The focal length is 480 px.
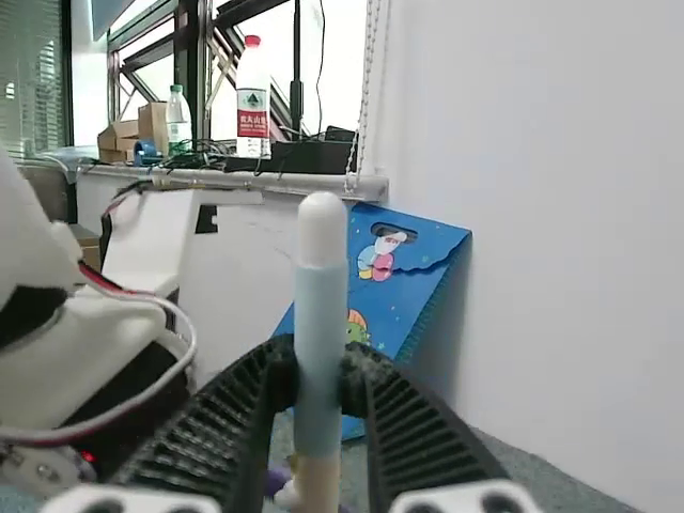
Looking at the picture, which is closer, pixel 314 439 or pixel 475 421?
pixel 314 439

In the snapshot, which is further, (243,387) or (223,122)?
(223,122)

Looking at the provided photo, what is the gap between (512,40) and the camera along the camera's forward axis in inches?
18.85

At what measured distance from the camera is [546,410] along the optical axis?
0.473 metres

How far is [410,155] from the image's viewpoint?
58.0 centimetres

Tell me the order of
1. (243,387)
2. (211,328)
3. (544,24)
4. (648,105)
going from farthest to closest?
(211,328) > (544,24) > (648,105) > (243,387)

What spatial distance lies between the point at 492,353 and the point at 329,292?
440mm

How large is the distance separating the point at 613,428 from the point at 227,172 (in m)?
0.696

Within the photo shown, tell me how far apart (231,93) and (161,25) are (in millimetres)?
468

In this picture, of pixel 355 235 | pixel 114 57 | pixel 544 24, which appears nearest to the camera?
pixel 544 24

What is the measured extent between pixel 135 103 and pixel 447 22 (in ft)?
5.434

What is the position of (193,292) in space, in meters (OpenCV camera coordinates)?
(-0.351, 0.078, 1.067)

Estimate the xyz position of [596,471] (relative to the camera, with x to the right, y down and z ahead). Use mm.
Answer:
(223, 196, 440)

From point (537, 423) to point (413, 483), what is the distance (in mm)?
456

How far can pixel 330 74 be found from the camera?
0.907 meters

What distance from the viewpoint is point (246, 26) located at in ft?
4.086

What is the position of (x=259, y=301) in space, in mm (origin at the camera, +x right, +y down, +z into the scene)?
(-167, 80, 858)

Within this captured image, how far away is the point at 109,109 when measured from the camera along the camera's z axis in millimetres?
2000

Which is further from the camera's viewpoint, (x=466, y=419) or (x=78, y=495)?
(x=466, y=419)

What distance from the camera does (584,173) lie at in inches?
17.08

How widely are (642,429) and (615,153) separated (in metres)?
0.236

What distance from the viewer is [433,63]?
552 millimetres

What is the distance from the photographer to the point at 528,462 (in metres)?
0.474
